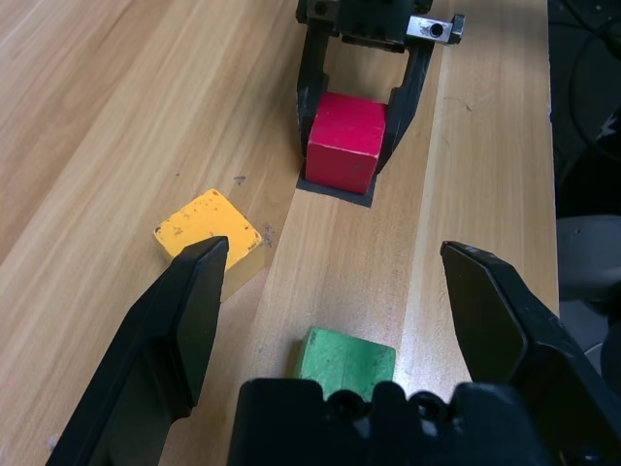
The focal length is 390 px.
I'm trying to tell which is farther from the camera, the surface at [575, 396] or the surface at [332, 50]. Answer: The surface at [332, 50]
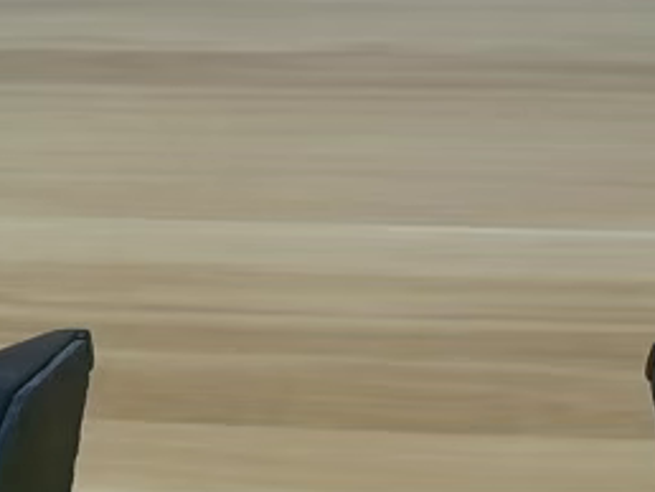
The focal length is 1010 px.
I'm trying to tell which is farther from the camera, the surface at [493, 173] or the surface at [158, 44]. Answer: The surface at [158, 44]
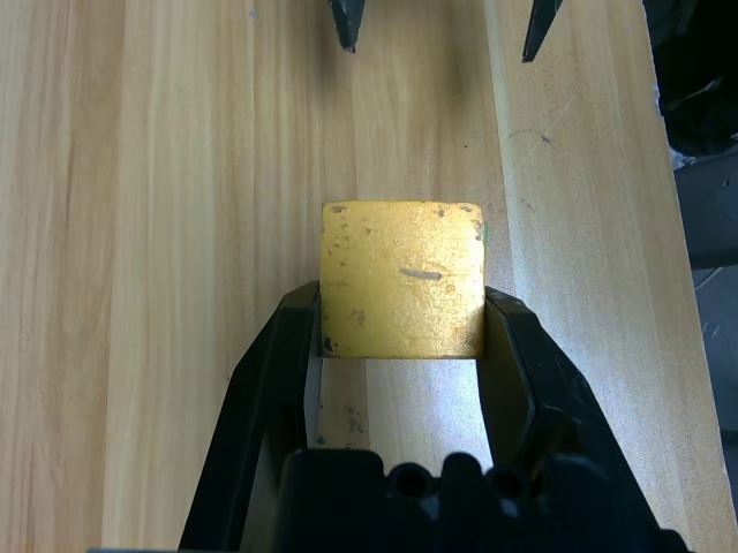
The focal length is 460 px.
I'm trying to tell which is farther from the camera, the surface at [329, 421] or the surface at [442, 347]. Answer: The surface at [329, 421]
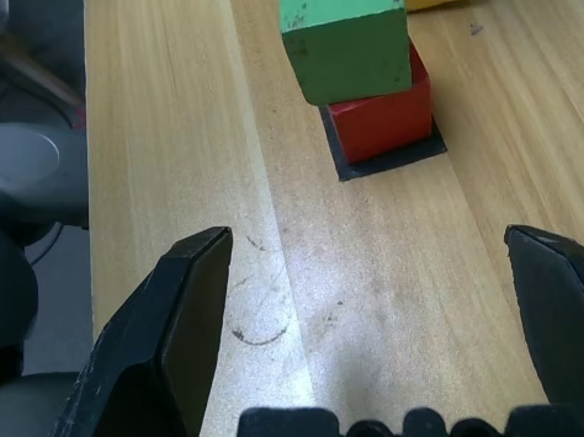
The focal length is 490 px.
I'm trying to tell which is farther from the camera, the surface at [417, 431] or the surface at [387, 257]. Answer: The surface at [387, 257]
